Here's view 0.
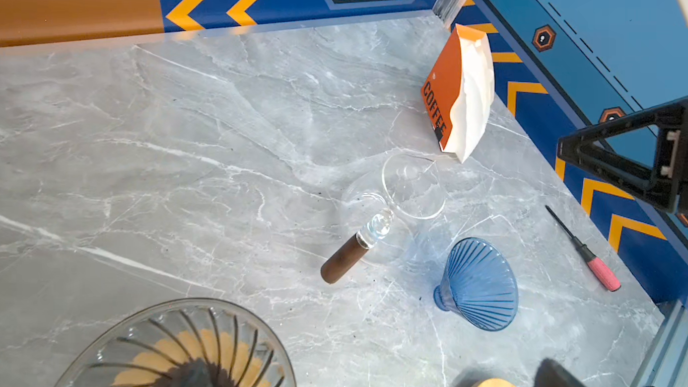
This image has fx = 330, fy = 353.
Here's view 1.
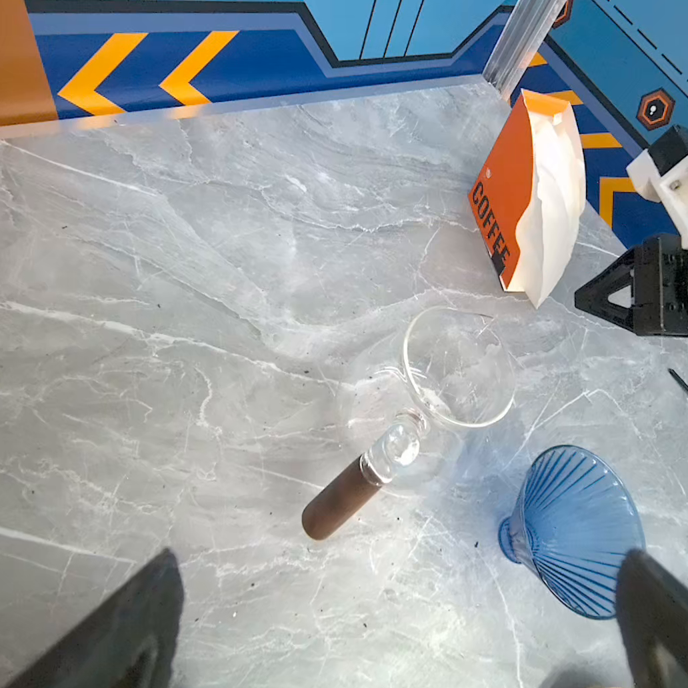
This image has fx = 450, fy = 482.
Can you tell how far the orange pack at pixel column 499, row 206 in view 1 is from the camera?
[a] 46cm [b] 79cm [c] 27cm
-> a
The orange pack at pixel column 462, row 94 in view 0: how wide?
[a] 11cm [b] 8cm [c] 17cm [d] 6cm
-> a
